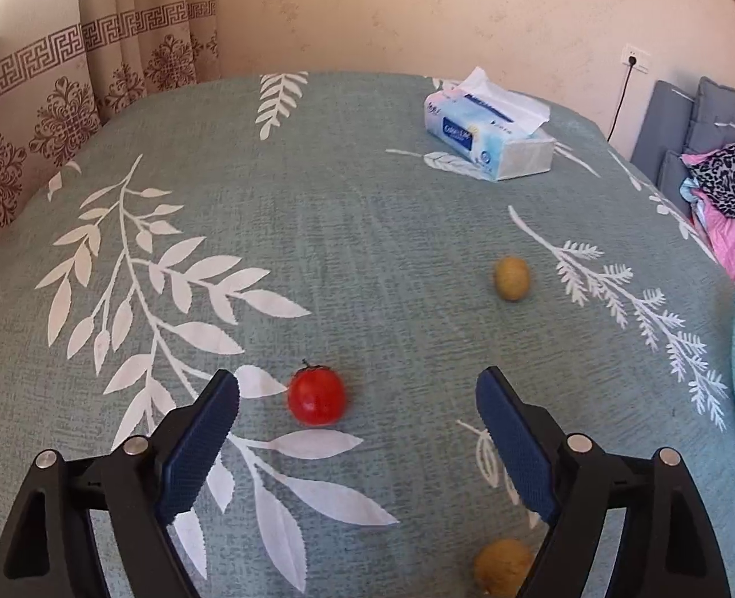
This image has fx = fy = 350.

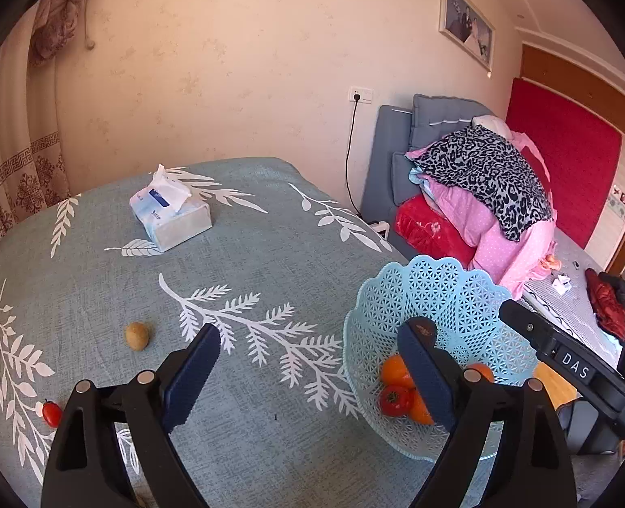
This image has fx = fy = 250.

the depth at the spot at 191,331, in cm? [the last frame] ~22.2 centimeters.
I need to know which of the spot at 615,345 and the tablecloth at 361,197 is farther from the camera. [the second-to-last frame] The tablecloth at 361,197.
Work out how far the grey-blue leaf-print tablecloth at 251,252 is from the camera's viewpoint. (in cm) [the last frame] ~32.3 centimeters.
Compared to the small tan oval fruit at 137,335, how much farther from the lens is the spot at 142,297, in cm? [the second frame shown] ~5.2 centimeters.
